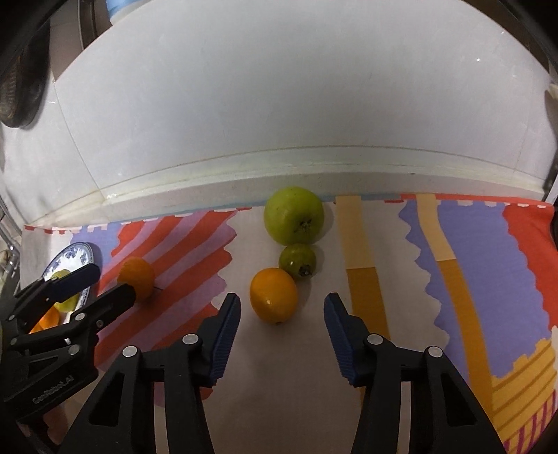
Operator: Roughly where is the green apple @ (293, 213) relative to the camera, in centimeters? Use x right, y down, z forward for the axes and give x, y, z.
Robot: (0.8, -2.0, 15.9)
